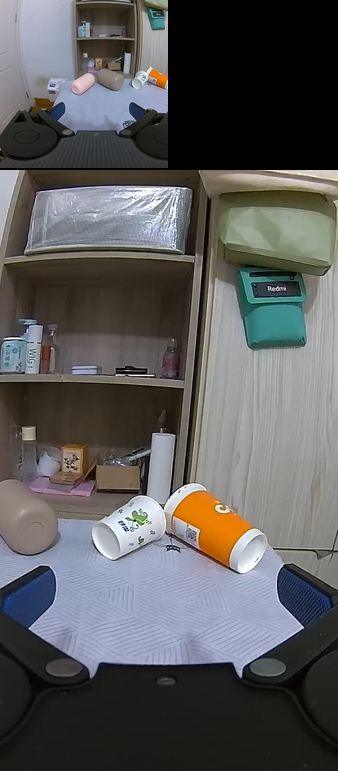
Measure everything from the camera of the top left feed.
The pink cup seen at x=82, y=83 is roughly 62 millimeters across.
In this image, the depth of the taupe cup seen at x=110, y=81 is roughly 415 millimeters.
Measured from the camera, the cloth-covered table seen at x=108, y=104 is 340 millimeters away.
